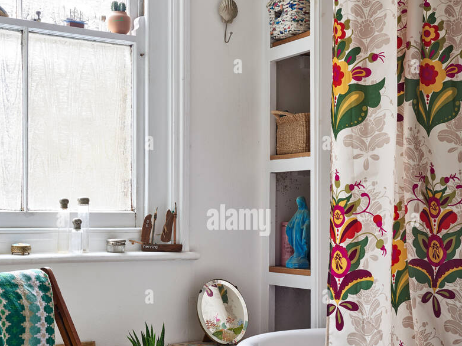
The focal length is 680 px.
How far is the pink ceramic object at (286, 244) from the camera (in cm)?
270.1
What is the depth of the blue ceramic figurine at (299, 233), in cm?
259.0
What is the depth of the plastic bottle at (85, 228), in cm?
236.3
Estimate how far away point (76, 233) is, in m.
2.330
